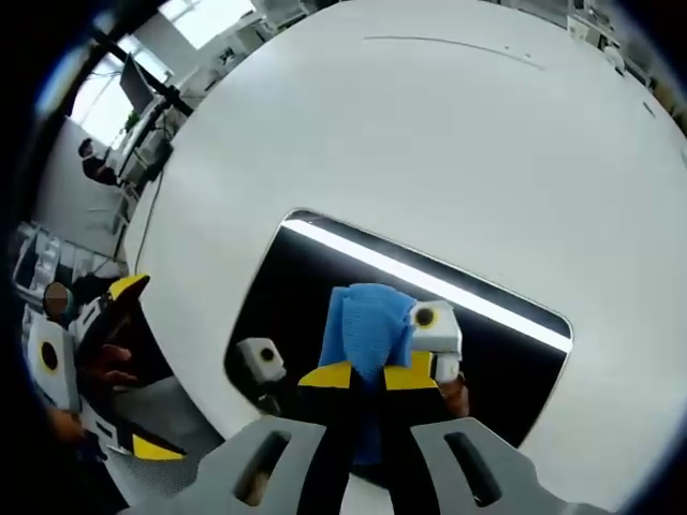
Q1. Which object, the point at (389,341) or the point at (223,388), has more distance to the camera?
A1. The point at (223,388)

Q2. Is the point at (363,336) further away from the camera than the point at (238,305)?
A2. No

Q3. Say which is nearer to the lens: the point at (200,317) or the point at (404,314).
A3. The point at (404,314)

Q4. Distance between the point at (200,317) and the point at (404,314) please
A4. 20.5 cm

